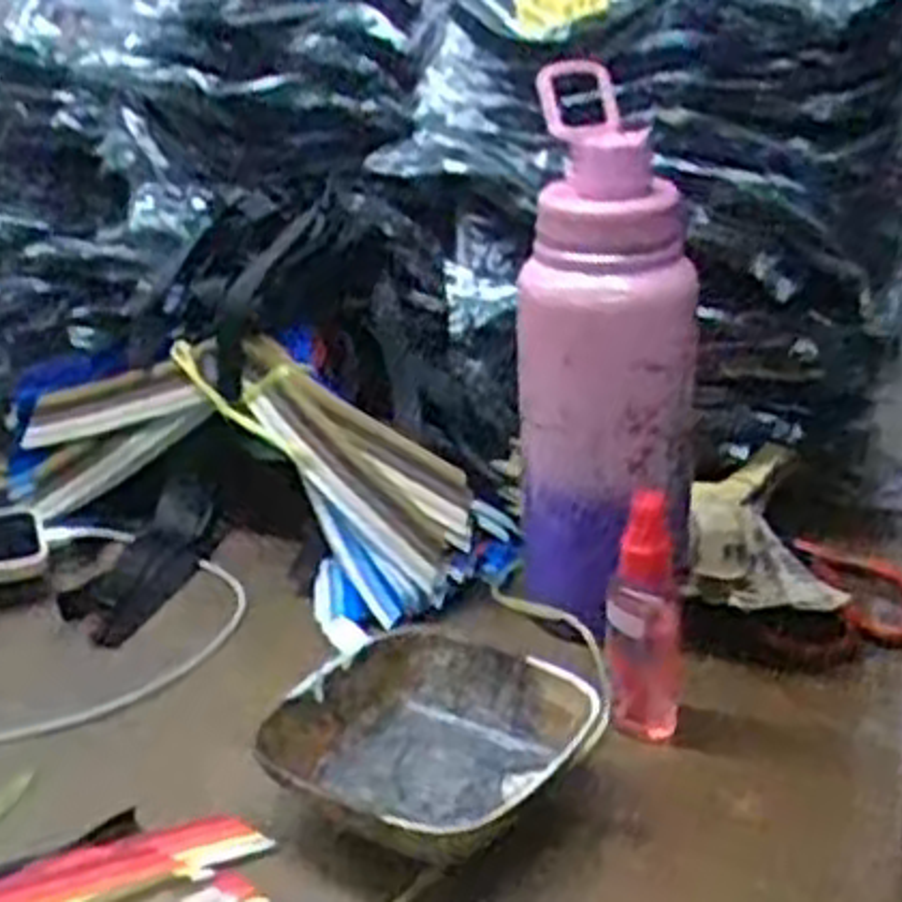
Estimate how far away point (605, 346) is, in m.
0.643
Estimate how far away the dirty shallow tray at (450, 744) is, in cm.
58.5
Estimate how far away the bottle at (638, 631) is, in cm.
61.1
